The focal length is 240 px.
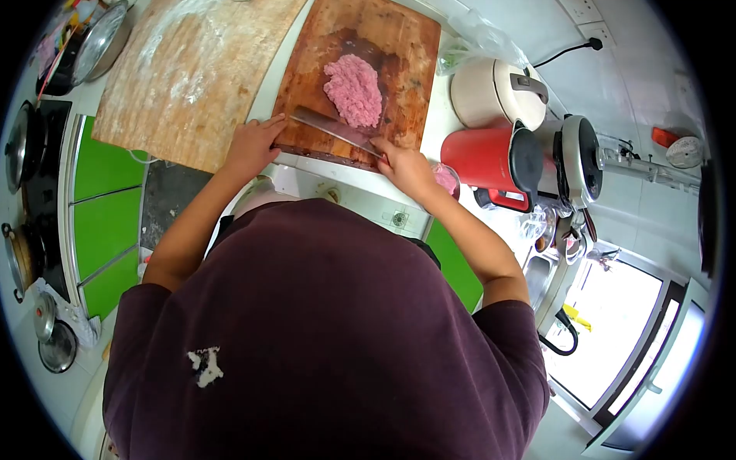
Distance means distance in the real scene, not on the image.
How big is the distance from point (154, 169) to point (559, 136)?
1.622 m

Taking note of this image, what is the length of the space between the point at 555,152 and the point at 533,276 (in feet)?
2.595

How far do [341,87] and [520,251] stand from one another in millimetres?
813

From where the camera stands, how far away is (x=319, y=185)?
47.79 inches

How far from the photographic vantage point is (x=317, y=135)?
1.459 ft

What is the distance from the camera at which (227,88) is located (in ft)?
1.174

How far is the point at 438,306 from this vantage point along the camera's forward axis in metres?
0.187

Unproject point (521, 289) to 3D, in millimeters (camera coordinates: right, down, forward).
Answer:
(225, 89, 288)

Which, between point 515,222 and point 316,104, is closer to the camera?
point 316,104

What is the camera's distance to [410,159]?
387 millimetres

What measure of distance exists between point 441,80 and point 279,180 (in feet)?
3.080

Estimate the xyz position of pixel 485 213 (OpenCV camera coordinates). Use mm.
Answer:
(356, -45, 652)

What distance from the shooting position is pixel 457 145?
548mm

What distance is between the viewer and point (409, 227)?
55.82 inches

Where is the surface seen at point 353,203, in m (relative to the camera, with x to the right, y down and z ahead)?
(-0.077, -0.142, 1.264)

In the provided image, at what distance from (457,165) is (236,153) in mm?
508

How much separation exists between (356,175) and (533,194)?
0.395 metres

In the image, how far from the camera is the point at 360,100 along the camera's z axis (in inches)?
16.99

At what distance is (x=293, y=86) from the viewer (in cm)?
40.1
